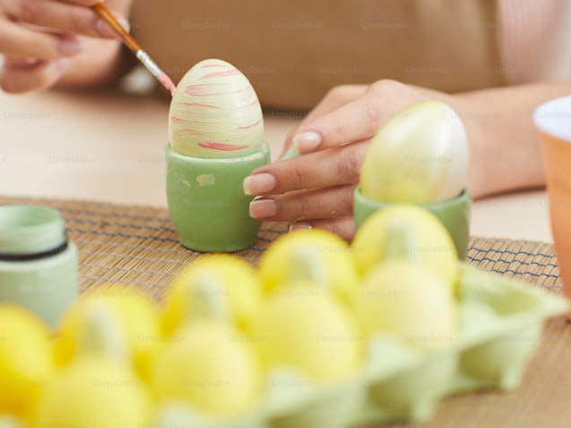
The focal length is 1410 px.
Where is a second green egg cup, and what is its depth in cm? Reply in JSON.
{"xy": [440, 209], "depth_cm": 63.8}
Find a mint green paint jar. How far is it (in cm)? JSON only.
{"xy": [23, 261], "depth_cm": 60.4}
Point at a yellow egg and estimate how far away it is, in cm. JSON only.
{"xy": [0, 361], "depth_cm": 51.9}
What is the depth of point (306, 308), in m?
0.53
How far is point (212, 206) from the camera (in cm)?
71.8
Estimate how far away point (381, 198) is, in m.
0.64
